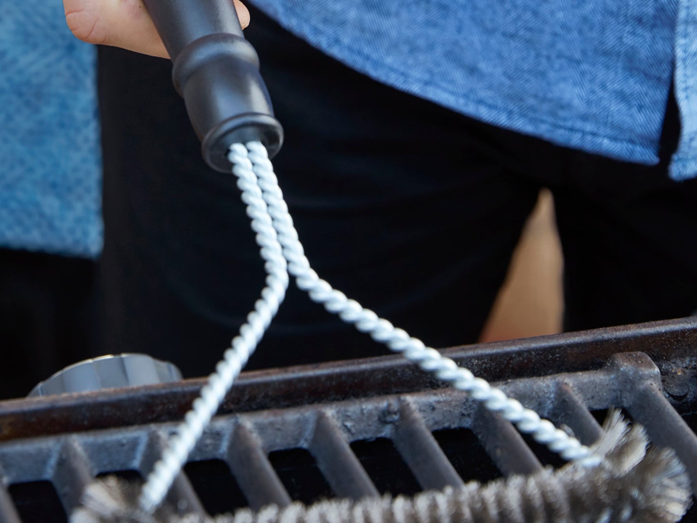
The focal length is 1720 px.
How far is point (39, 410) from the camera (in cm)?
53.9
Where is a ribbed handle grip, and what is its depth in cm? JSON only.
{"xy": [198, 21], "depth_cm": 59.1}
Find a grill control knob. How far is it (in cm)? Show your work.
Pixel: (108, 374)
Edge pixels: (33, 387), (179, 367)
Size in pixels = √((179 - 33)² + (387 - 367)²) = 147 px
Actual size ≈ 5.1 cm
Distance = focal length · actual size / size in pixels = 1720 · 5.1 / 147 = 59.7 cm
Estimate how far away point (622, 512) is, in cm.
52.4
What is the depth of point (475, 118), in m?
0.813
